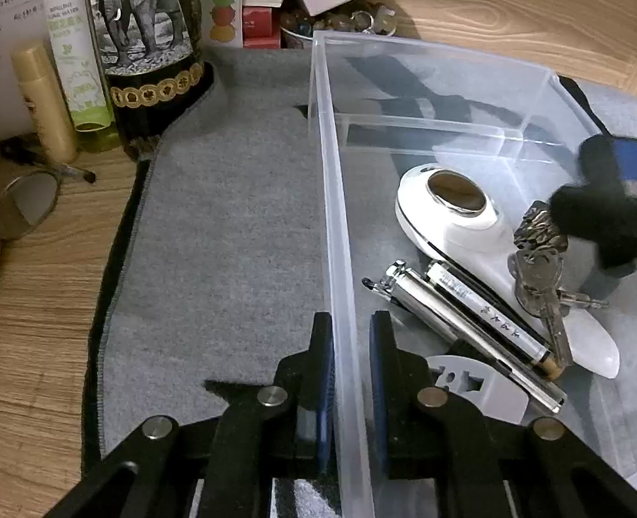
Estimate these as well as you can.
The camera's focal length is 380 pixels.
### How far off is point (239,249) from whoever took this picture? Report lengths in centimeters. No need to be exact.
19 centimeters.

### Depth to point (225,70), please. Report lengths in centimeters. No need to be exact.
25 centimeters.

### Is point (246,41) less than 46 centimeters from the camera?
Yep.

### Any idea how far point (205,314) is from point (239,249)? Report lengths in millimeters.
39 millimeters.

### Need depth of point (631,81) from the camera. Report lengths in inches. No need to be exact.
15 inches.

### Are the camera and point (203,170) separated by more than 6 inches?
Yep.

